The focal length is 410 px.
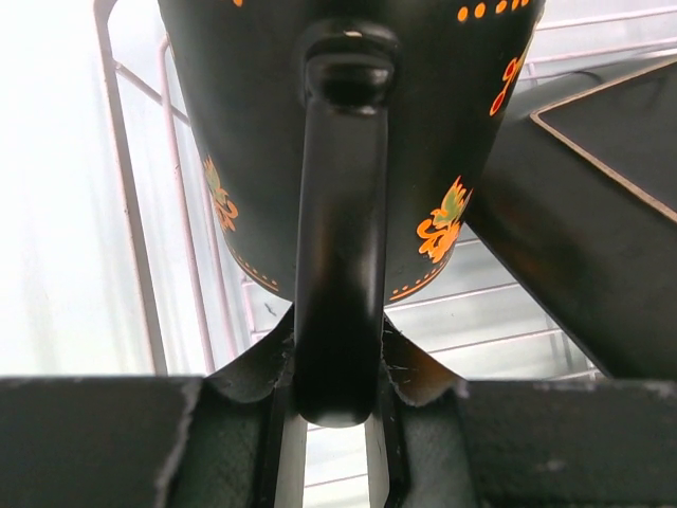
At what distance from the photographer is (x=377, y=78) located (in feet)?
0.249

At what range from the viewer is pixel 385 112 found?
3.11 inches

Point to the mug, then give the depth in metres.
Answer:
(264, 127), 0.098 metres

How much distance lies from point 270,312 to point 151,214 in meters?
0.093

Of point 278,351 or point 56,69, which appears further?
point 56,69

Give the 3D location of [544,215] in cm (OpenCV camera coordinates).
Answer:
(8.8, -1.8, 17.9)

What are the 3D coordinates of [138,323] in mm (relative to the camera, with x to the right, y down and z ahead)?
(-122, 39, 246)

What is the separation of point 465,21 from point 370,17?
0.021m

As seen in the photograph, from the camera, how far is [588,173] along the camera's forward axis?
18.3cm

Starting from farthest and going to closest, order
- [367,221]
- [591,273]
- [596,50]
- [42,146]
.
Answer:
[596,50]
[42,146]
[591,273]
[367,221]

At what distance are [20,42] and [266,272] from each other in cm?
24.0

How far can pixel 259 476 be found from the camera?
4.3cm

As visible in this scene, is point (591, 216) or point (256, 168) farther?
point (591, 216)

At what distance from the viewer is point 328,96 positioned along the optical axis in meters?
0.076

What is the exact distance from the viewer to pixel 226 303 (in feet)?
0.817

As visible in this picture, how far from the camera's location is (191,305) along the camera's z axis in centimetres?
24.8

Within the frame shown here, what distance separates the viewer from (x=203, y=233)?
0.250 m

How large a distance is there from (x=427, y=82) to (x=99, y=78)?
24.3 centimetres
